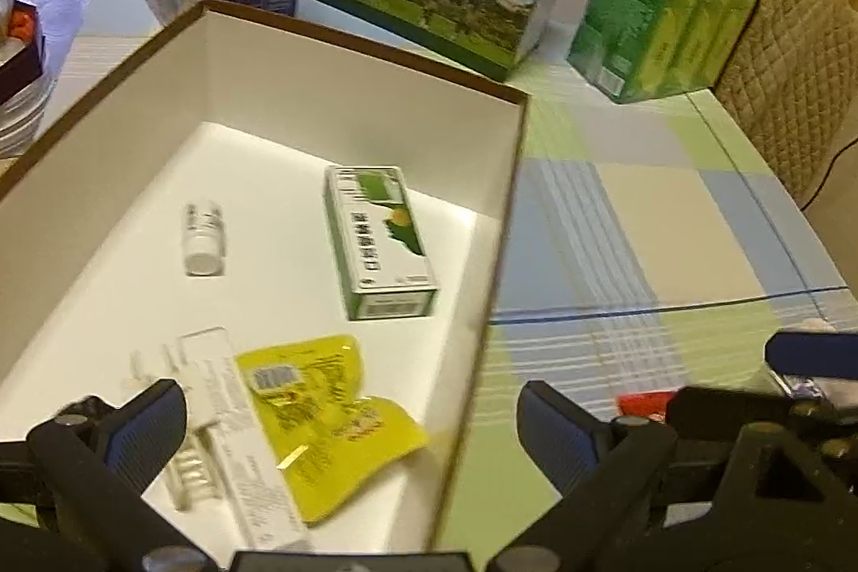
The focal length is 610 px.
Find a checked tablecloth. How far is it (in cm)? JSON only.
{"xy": [637, 232], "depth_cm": 50.0}
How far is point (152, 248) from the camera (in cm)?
40.2
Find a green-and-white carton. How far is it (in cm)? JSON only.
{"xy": [381, 240], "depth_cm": 39.9}
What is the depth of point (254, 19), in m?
0.415
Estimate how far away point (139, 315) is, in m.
0.366
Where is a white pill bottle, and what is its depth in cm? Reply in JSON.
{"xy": [204, 238], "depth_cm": 38.5}
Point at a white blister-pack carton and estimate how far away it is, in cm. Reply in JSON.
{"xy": [239, 443], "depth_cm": 28.2}
